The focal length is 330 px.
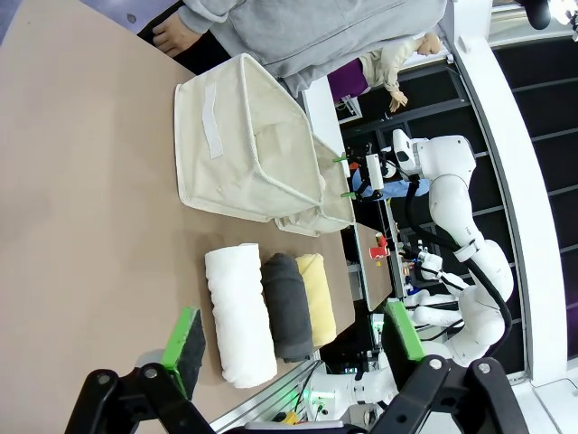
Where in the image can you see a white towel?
[240,311]

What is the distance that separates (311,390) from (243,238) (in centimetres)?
68.5

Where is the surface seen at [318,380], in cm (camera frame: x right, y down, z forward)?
(10.3, 54.6, 103.9)

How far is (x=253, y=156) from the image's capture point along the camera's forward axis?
420 millimetres

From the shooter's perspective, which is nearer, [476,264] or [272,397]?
[272,397]

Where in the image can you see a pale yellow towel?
(317, 296)

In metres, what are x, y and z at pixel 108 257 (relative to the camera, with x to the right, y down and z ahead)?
(-0.202, 0.039, 0.329)

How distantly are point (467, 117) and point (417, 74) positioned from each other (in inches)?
37.75

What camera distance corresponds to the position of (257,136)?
0.72 metres

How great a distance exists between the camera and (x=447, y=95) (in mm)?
4062

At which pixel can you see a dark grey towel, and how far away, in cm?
[286, 304], 58.9 cm

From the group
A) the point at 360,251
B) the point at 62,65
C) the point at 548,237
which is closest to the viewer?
the point at 62,65

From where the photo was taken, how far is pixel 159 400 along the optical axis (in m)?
0.09

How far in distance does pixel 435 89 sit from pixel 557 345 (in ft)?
12.89

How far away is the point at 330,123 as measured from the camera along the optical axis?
161.8 centimetres

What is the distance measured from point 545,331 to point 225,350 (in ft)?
14.58

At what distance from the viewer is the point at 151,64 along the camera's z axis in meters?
0.45

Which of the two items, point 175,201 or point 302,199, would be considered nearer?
point 175,201

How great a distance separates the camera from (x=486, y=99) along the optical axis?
12.028ft

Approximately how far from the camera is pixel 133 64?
0.41 meters
